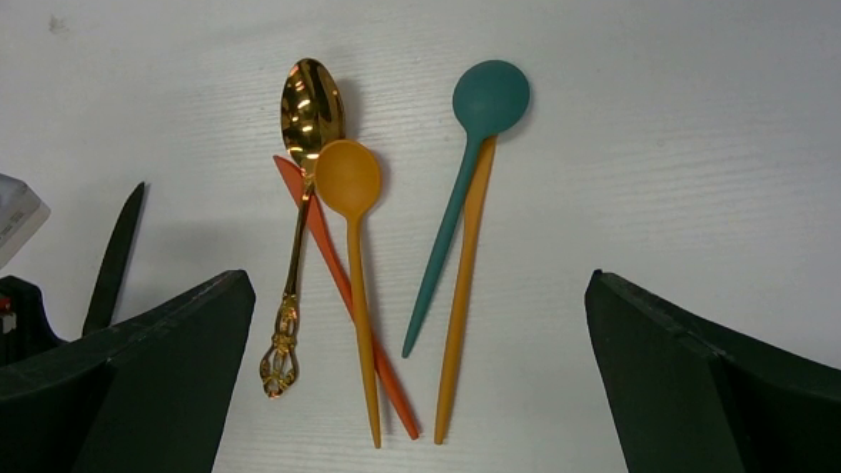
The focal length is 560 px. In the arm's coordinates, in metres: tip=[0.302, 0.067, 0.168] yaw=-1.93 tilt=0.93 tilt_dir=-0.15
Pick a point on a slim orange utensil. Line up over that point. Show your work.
Slim orange utensil: at (474, 199)
Spot straight below the gripper: (500, 255)
Error right in the image ≈ -0.013 m
Error up in the image ≈ 0.030 m
Image right, in the arm's axes = (cos(yaw), sin(yaw)) = (cos(-1.93), sin(-1.93)) = (-0.352, -0.936)
Image up, in the arm's axes = (-sin(yaw), cos(yaw)) = (0.936, -0.352)
Move = error right × image right + error up × image up = -0.013 × (-0.352, -0.936) + 0.030 × (0.936, -0.352) = (0.033, 0.002) m
Target = tip + move = (0.302, 0.067) + (0.033, 0.002) = (0.335, 0.069) m
Distance to move = √(0.033² + 0.002²) = 0.033 m
Lined up already (within 0.02 m)? 0.033 ≥ 0.02, so no
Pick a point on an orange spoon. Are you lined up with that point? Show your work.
Orange spoon: at (349, 172)
Spot straight below the gripper: (500, 255)
Error right in the image ≈ -0.085 m
Error up in the image ≈ 0.047 m
Image right, in the arm's axes = (cos(yaw), sin(yaw)) = (cos(-1.93), sin(-1.93)) = (-0.352, -0.936)
Image up, in the arm's axes = (-sin(yaw), cos(yaw)) = (0.936, -0.352)
Move = error right × image right + error up × image up = -0.085 × (-0.352, -0.936) + 0.047 × (0.936, -0.352) = (0.074, 0.063) m
Target = tip + move = (0.302, 0.067) + (0.074, 0.063) = (0.376, 0.130) m
Distance to move = √(0.074² + 0.063²) = 0.097 m
Lined up (within 0.02 m)? 0.097 ≥ 0.02, so no
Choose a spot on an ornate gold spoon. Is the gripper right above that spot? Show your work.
Ornate gold spoon: at (310, 103)
Spot straight below the gripper: (500, 255)
Error right in the image ≈ -0.101 m
Error up in the image ≈ 0.085 m
Image right, in the arm's axes = (cos(yaw), sin(yaw)) = (cos(-1.93), sin(-1.93)) = (-0.352, -0.936)
Image up, in the arm's axes = (-sin(yaw), cos(yaw)) = (0.936, -0.352)
Move = error right × image right + error up × image up = -0.101 × (-0.352, -0.936) + 0.085 × (0.936, -0.352) = (0.115, 0.065) m
Target = tip + move = (0.302, 0.067) + (0.115, 0.065) = (0.417, 0.132) m
Distance to move = √(0.115² + 0.065²) = 0.132 m
Lined up (within 0.02 m)? 0.132 ≥ 0.02, so no
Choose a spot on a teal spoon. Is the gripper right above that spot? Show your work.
Teal spoon: at (491, 96)
Spot straight below the gripper: (500, 255)
Error right in the image ≈ -0.002 m
Error up in the image ≈ 0.086 m
Image right, in the arm's axes = (cos(yaw), sin(yaw)) = (cos(-1.93), sin(-1.93)) = (-0.352, -0.936)
Image up, in the arm's axes = (-sin(yaw), cos(yaw)) = (0.936, -0.352)
Move = error right × image right + error up × image up = -0.002 × (-0.352, -0.936) + 0.086 × (0.936, -0.352) = (0.081, -0.028) m
Target = tip + move = (0.302, 0.067) + (0.081, -0.028) = (0.383, 0.039) m
Distance to move = √(0.081² + (-0.028)²) = 0.086 m
Lined up (within 0.02 m)? 0.086 ≥ 0.02, so no
